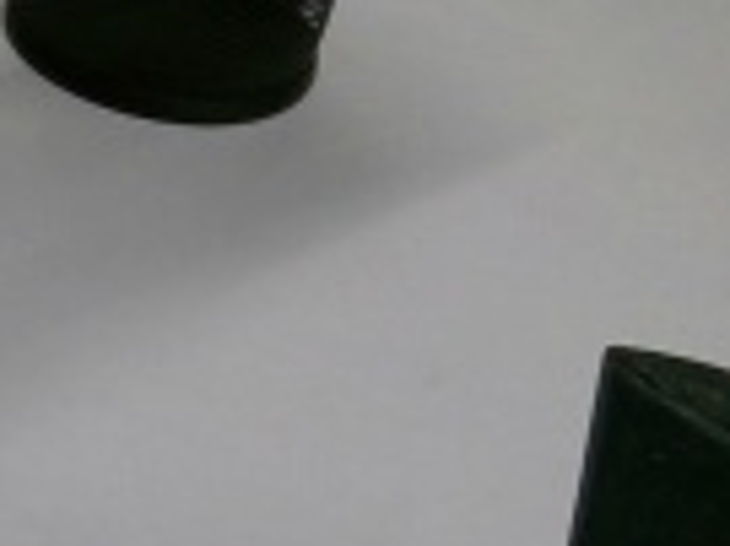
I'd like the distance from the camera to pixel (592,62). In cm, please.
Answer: About 38.8 cm
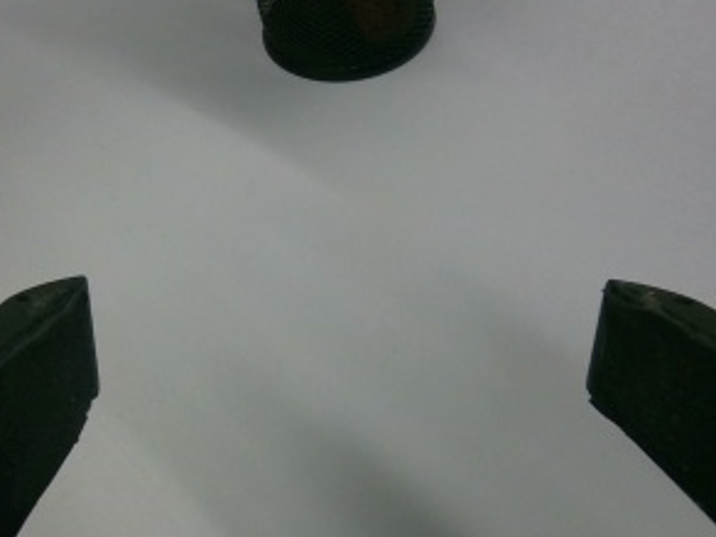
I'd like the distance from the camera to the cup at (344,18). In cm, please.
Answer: About 21.8 cm
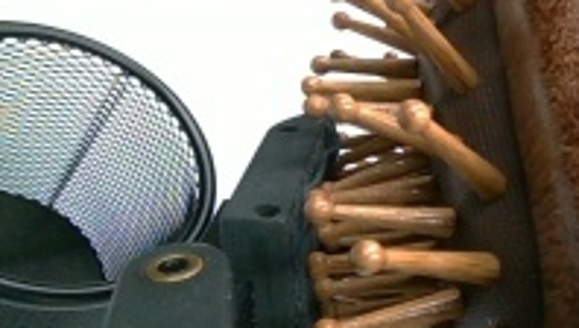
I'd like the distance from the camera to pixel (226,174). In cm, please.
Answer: About 34.7 cm
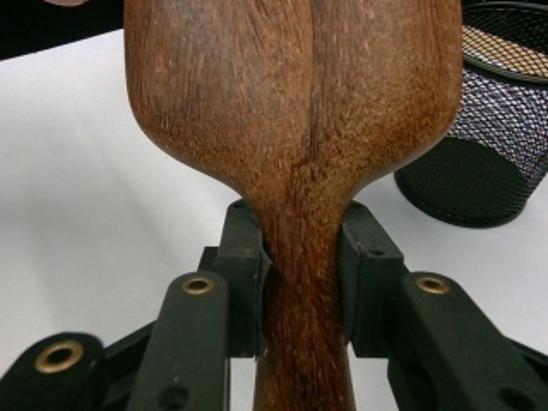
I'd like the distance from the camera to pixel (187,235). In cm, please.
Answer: About 22.5 cm
